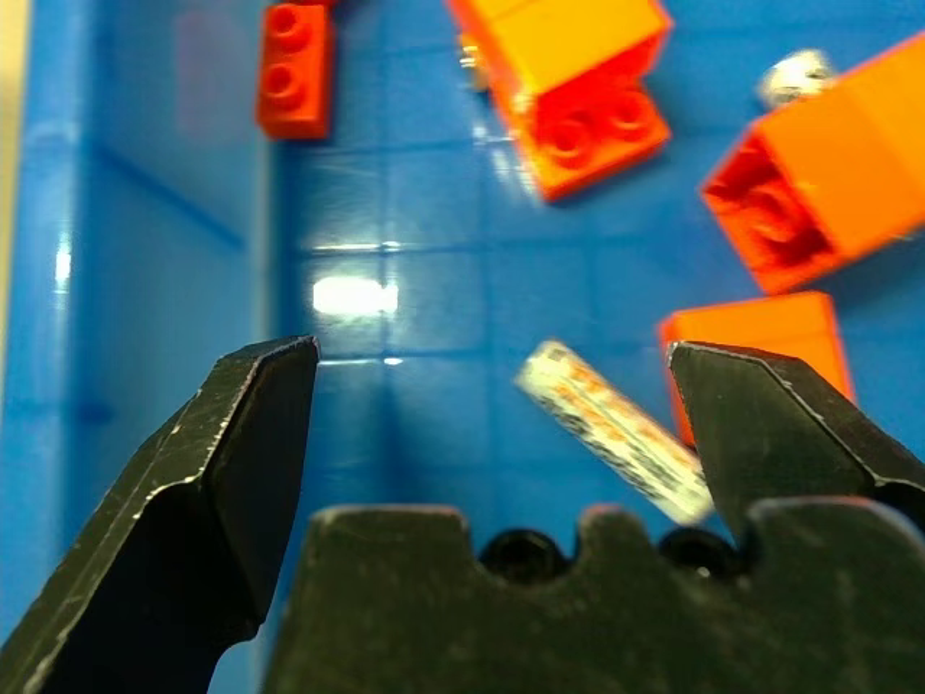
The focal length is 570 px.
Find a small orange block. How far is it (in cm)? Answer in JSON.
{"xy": [294, 90], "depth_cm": 13.1}
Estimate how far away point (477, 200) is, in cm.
13.8
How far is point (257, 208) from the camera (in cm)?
13.1
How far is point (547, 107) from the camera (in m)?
0.114
